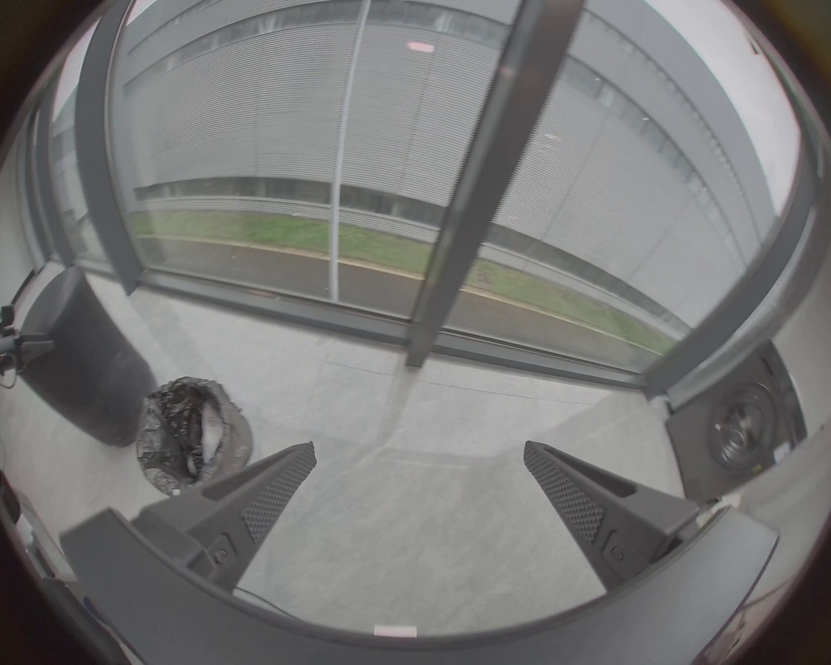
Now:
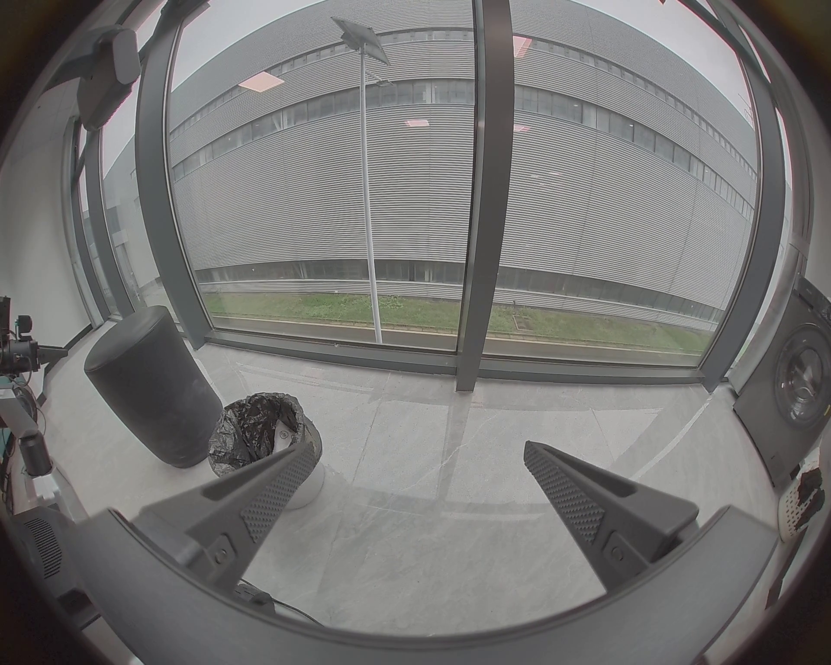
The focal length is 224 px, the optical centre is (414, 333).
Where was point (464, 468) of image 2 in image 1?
[404, 453]
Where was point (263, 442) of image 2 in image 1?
[192, 427]
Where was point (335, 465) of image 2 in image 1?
[269, 444]
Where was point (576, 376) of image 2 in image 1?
[529, 364]
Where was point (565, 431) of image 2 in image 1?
[507, 422]
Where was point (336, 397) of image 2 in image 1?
[273, 362]
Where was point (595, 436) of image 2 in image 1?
[535, 430]
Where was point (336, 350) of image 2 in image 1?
[277, 305]
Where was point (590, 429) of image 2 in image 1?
[531, 423]
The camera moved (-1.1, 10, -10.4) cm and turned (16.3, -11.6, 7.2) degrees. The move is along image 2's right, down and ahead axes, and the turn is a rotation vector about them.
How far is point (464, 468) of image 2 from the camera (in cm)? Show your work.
In image 1: (404, 453)
Lens distortion: too large to triangulate
Estimated depth ~ 55.3 cm
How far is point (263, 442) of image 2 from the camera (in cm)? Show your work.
In image 1: (192, 427)
Lens distortion: too large to triangulate
Estimated depth ~ 45.9 cm
